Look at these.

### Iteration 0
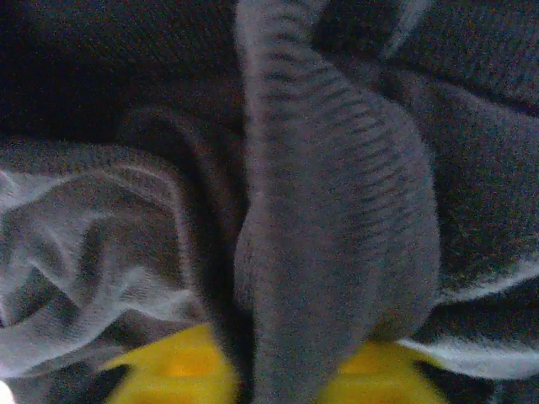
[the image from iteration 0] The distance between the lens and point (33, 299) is 12.4 centimetres.
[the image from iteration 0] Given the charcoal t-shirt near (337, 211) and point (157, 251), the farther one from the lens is point (157, 251).

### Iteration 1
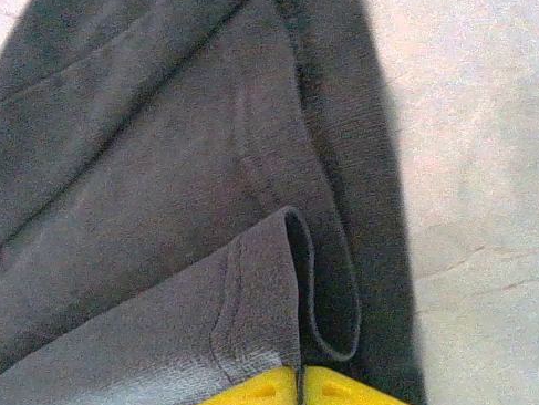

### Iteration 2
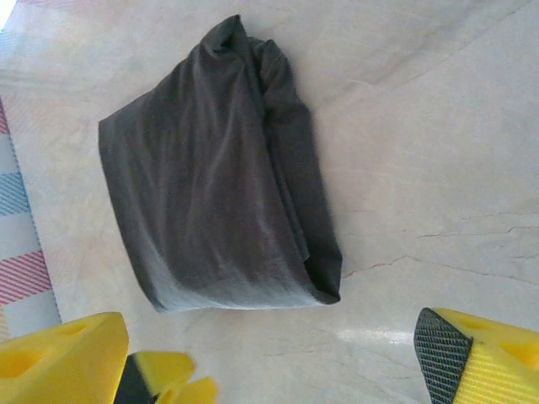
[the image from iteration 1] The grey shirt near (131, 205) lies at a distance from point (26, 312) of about 8.0 centimetres.
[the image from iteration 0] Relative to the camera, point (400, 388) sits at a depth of 5.5 centimetres.
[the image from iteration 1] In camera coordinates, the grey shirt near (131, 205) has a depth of 16.1 centimetres.
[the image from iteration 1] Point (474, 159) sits 10.4 centimetres from the camera.
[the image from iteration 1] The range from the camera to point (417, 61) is 10.9 centimetres.
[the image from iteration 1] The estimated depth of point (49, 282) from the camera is 18.4 centimetres.
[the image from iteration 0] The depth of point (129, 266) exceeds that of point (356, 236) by 4.2 centimetres.
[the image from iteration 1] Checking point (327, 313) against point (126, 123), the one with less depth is point (327, 313).
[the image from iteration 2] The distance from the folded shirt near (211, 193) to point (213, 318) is 16.7 centimetres.
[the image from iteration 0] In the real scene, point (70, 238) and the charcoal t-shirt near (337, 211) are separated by 9.3 centimetres, point to point.
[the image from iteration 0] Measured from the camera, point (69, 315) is 12.2 centimetres away.
